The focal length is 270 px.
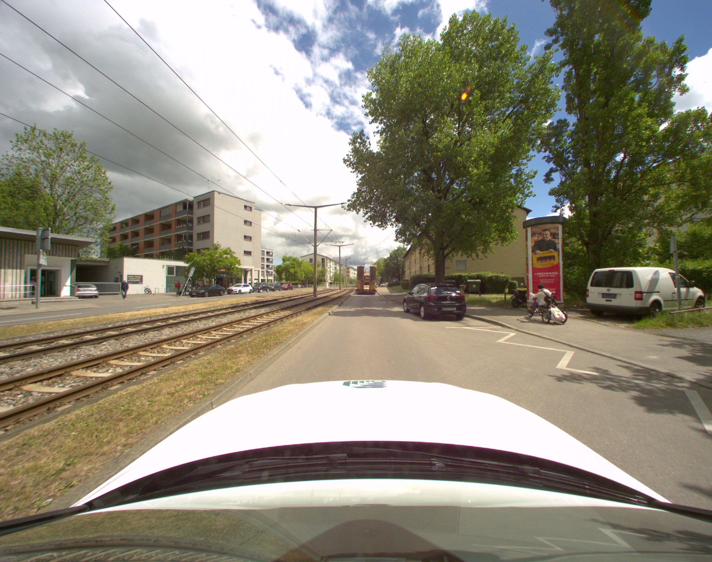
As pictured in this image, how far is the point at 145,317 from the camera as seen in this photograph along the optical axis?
1151 cm

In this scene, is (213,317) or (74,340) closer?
(74,340)

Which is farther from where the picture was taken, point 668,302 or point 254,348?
point 668,302

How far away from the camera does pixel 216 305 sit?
704 inches

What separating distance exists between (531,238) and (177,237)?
55736 mm

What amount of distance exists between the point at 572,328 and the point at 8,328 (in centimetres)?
1827

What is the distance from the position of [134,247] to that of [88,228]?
29.0 metres

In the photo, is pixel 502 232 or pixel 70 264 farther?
pixel 70 264

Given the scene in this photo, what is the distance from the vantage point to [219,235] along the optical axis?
44.7m

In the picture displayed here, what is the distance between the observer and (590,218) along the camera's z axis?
13447mm

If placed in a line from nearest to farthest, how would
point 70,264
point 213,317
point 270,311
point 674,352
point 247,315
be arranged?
point 674,352 < point 213,317 < point 247,315 < point 270,311 < point 70,264

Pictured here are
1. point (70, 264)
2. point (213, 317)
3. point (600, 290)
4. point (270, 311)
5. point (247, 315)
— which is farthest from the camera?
point (70, 264)

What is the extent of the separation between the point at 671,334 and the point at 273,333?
10866 millimetres

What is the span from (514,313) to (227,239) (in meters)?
46.3

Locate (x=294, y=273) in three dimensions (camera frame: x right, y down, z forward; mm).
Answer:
(-15712, -1416, 62718)

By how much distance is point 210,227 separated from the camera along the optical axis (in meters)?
44.1

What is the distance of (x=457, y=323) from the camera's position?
9415mm

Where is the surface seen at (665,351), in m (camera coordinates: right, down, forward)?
(6.26, 1.46, 5.47)

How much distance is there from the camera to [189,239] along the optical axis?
5003cm

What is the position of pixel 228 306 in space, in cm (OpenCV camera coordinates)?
(-873, 178, 1751)

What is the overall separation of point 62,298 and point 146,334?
21.4 m

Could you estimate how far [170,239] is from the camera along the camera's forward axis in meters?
53.3

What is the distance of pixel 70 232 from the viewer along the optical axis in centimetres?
3087
